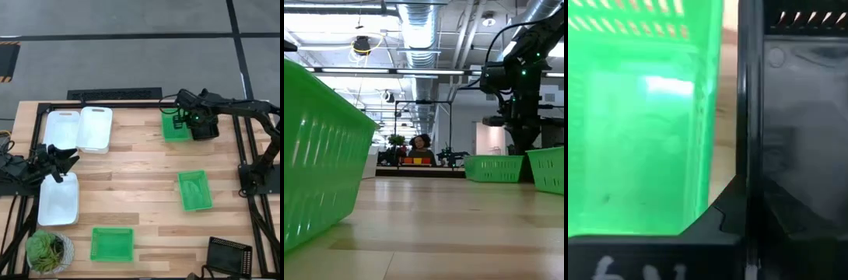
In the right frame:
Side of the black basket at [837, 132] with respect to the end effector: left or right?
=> Right.
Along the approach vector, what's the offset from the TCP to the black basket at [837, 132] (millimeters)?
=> About 63 mm.
